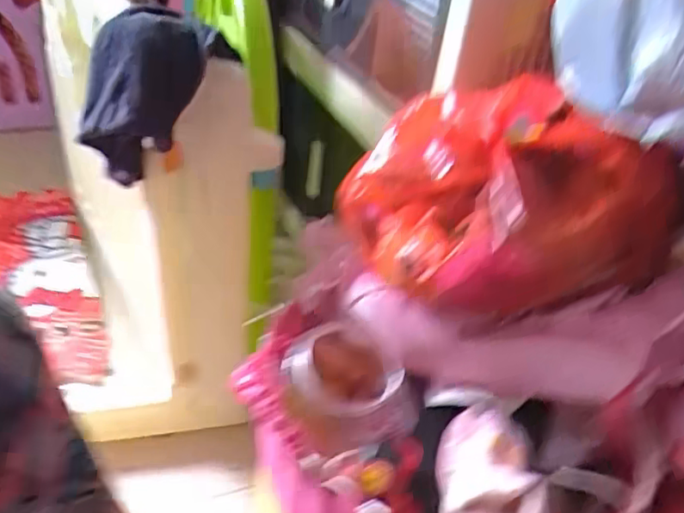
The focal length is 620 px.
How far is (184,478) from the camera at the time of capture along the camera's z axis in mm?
838

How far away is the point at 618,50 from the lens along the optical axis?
0.481 m

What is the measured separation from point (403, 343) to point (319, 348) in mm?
89

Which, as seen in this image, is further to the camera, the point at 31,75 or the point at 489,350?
the point at 31,75

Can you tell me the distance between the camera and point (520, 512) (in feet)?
1.341

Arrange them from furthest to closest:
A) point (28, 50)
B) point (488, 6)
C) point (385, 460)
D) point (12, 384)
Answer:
point (28, 50) → point (488, 6) → point (385, 460) → point (12, 384)

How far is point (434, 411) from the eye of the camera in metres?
0.509

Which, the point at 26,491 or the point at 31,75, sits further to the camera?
the point at 31,75

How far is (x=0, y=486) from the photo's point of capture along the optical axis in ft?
1.148

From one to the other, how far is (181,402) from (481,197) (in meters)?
0.544

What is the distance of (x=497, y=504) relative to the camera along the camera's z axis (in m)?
0.415

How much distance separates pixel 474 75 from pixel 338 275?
32.9 cm

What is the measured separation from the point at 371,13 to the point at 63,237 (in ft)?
2.306

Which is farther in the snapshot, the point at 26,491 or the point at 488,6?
the point at 488,6

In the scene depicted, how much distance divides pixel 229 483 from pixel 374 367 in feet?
1.212

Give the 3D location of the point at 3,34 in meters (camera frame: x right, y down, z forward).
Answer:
(-0.783, -0.512, 1.384)

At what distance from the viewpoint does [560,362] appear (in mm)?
513

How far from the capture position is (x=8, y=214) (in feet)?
4.103

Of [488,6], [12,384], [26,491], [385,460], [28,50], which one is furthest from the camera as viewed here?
[28,50]

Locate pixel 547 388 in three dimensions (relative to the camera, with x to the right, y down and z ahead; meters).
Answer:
(0.170, 0.110, 0.521)

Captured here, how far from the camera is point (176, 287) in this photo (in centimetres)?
83.3

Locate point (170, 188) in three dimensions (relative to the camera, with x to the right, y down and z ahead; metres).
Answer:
(-0.191, -0.075, 0.678)

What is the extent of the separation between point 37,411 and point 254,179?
36.4 centimetres
